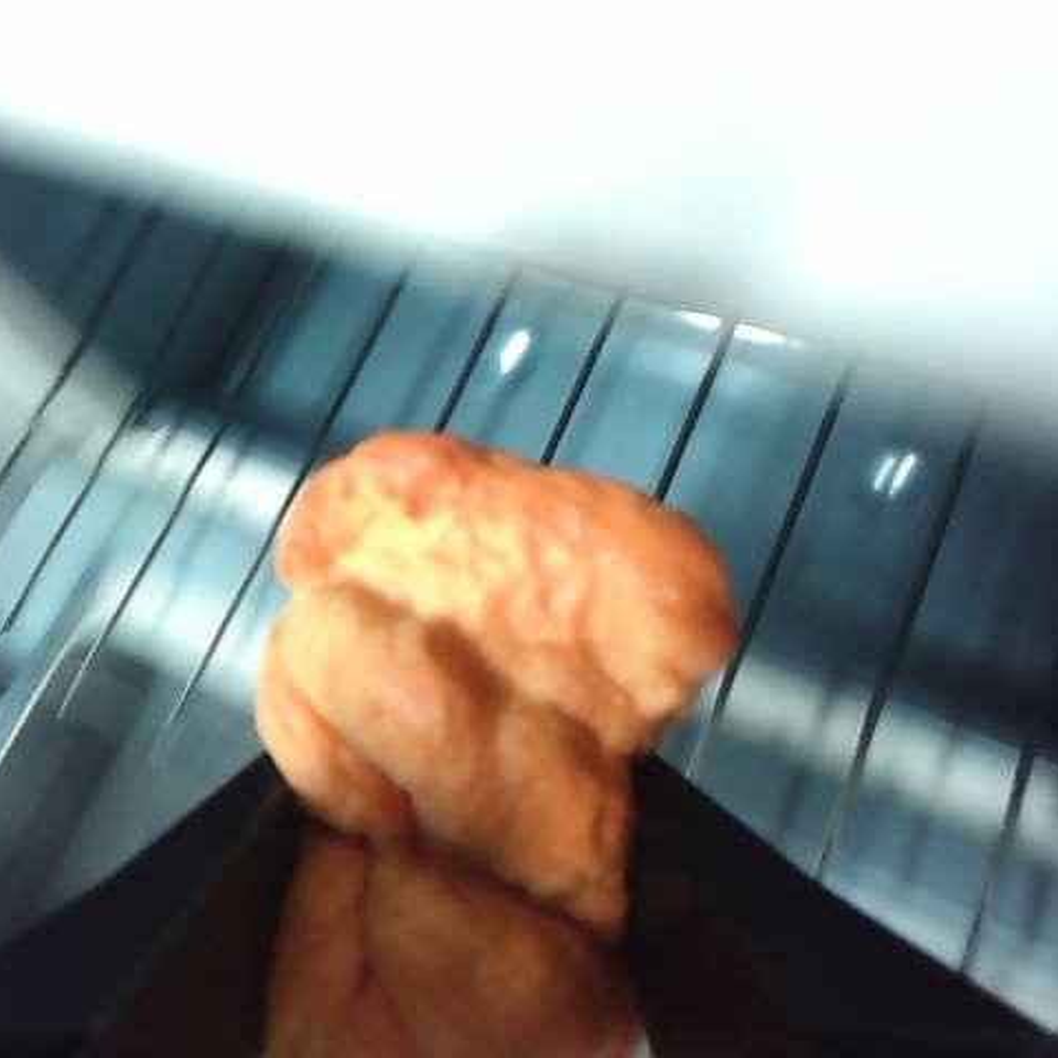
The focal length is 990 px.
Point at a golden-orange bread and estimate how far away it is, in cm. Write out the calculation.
Position in the image: (594, 596)
Opposite edges: (324, 468), (717, 667)
Apparent size = √((717 − 324)² + (667 − 468)²) = 441 px
Physical size ≈ 5.4 cm
Depth = focal length × physical size ÷ apparent size = 990 × 5.4 ÷ 441 = 12.1 cm
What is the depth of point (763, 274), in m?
0.121
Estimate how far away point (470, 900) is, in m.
0.104
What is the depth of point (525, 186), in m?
0.122
